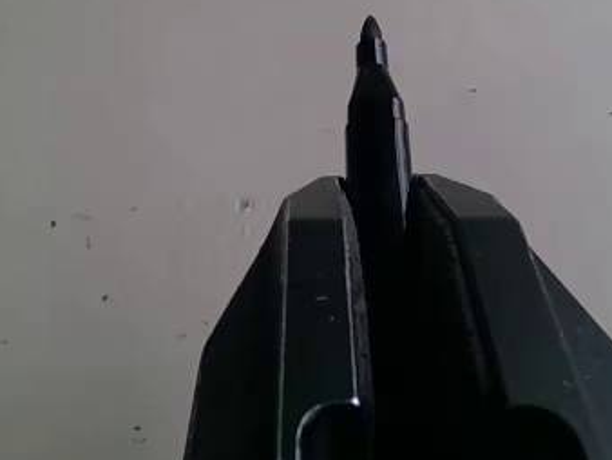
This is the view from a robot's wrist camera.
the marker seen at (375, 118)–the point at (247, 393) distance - 45mm.
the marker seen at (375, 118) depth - 94mm.
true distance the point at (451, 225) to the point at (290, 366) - 24mm.
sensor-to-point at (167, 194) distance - 152mm.
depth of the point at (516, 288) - 68mm.
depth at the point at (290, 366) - 62mm.
